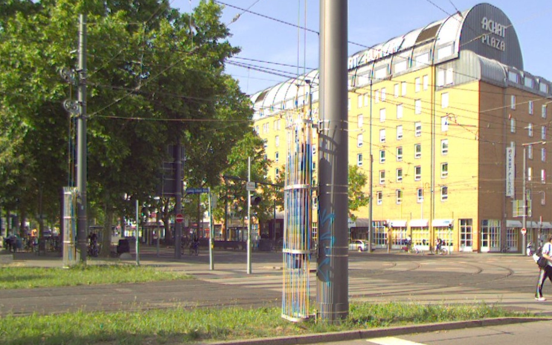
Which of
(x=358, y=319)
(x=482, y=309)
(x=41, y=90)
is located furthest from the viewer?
(x=41, y=90)

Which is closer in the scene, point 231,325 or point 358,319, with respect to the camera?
point 231,325

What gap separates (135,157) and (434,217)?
43.6 metres

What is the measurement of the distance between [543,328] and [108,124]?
36.5 m

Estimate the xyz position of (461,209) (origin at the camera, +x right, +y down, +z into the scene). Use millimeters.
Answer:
(21969, 4177, 69946)

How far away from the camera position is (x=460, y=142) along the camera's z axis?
7098 centimetres

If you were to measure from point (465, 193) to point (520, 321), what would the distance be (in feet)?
208

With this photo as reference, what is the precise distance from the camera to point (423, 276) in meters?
21.3

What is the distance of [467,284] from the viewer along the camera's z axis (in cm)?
1840

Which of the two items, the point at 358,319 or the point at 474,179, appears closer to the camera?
the point at 358,319

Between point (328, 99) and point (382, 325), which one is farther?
point (328, 99)

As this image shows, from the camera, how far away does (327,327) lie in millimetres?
7788

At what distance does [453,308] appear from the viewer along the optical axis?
1058 cm

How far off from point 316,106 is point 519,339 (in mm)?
4272

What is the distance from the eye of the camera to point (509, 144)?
236 ft

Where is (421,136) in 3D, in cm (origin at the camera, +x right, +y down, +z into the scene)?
(1853, -433, 7603)

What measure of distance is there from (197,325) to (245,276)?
12554 millimetres

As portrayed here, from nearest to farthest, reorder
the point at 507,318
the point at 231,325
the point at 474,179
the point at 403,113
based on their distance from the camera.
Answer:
the point at 231,325 < the point at 507,318 < the point at 474,179 < the point at 403,113

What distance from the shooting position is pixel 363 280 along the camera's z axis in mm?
19282

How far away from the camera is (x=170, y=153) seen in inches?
1641

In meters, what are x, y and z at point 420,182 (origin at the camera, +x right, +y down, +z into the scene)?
(18.42, 1.33, 75.89)

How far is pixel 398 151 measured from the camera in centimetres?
7998

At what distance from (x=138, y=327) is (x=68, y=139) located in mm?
28823
